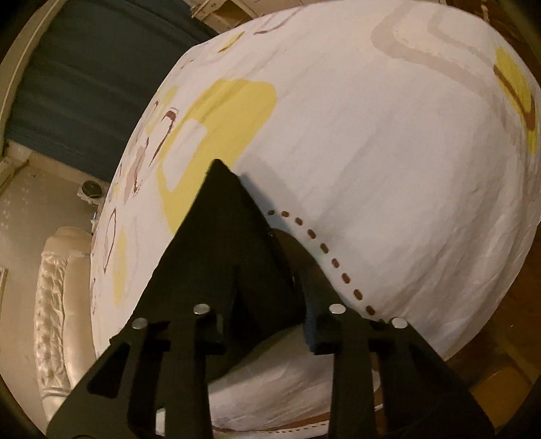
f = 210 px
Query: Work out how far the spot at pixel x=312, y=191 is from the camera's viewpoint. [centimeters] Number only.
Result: 11.7
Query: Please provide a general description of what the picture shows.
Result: A black gripper is positioned at a dark piece of cloth lying on a pale, patterned fabric surface that resembles a bed.
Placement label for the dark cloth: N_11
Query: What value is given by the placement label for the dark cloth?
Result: N_11
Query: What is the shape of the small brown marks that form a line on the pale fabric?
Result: Round dots
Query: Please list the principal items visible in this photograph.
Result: Dark cloth, patterned bedding, black gripper fingers
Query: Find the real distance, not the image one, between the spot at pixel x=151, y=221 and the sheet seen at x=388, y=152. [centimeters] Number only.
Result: 31.3
